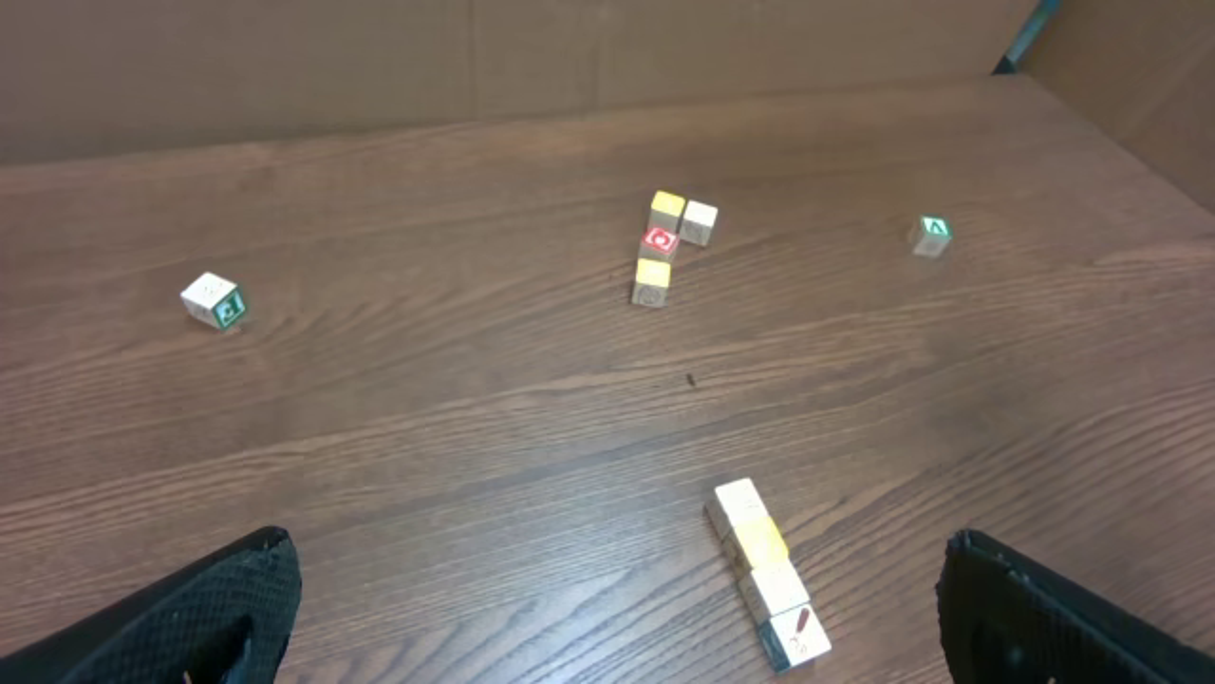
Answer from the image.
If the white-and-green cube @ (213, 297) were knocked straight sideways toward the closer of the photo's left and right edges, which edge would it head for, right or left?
left
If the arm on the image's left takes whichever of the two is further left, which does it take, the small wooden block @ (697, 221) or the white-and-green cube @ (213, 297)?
the white-and-green cube
